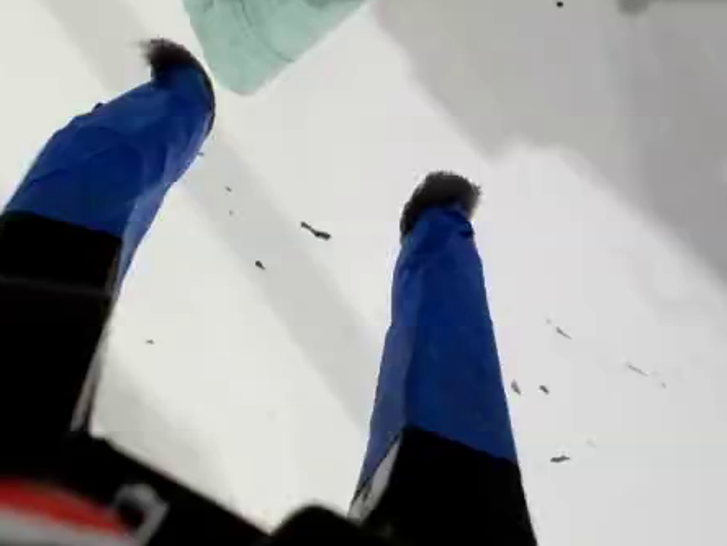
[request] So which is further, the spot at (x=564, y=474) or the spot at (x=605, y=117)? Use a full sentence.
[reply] Between the spot at (x=564, y=474) and the spot at (x=605, y=117), the greater distance from the camera belongs to the spot at (x=564, y=474).
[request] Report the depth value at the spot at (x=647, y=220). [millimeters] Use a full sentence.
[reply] The estimated depth of the spot at (x=647, y=220) from the camera is 205 millimeters.
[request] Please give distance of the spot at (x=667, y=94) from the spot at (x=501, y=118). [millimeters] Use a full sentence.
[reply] Taking depth into account, the spot at (x=667, y=94) and the spot at (x=501, y=118) are 44 millimeters apart.
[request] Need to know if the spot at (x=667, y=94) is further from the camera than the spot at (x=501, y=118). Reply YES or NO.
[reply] NO.
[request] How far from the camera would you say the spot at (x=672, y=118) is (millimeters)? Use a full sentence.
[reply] Measured from the camera, the spot at (x=672, y=118) is 188 millimeters away.
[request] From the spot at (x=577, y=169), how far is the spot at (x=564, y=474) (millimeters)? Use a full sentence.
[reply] The distance of the spot at (x=577, y=169) from the spot at (x=564, y=474) is about 113 millimeters.
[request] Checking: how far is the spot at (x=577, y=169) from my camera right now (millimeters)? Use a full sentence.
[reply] The picture puts the spot at (x=577, y=169) at a depth of 210 millimeters.
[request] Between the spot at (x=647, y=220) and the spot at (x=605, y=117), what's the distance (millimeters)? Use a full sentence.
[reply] Measured point to point, the spot at (x=647, y=220) and the spot at (x=605, y=117) are 30 millimeters apart.
